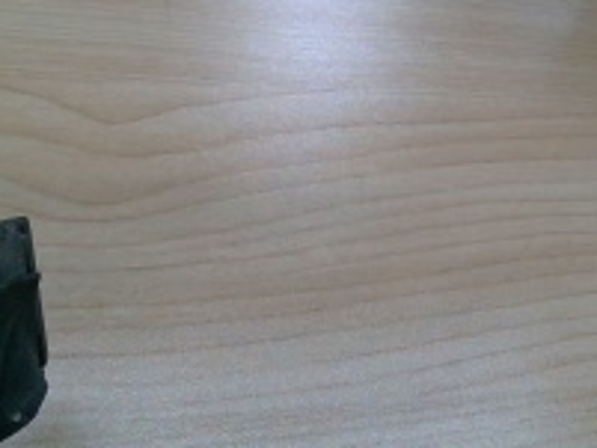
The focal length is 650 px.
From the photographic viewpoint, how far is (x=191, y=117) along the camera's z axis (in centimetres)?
15.7

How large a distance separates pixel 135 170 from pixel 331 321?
55 millimetres

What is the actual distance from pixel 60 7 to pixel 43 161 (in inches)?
2.22

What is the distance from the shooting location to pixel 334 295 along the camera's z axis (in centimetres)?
13.3

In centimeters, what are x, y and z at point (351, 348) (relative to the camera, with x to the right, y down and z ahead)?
(1.0, 2.4, 12.6)

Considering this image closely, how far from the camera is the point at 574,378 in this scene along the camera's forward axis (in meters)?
0.132

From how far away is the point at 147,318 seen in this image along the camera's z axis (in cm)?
12.1

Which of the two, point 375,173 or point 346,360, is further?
point 375,173

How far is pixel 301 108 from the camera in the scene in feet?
0.547

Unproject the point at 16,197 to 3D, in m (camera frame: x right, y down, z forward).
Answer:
(-0.058, -0.005, 0.132)

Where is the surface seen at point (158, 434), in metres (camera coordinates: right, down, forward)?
(-0.024, 0.036, 0.108)

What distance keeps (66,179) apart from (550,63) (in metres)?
0.151

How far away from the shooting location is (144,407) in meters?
0.110

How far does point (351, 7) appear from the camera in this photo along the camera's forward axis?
20.1cm

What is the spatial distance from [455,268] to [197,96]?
7.6cm

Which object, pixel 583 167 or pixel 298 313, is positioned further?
pixel 583 167

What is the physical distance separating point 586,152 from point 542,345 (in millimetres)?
70

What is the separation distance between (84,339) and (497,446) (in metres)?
0.078

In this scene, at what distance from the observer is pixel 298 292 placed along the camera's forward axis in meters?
0.131

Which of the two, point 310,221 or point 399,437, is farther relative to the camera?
point 310,221

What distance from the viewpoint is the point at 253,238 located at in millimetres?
138
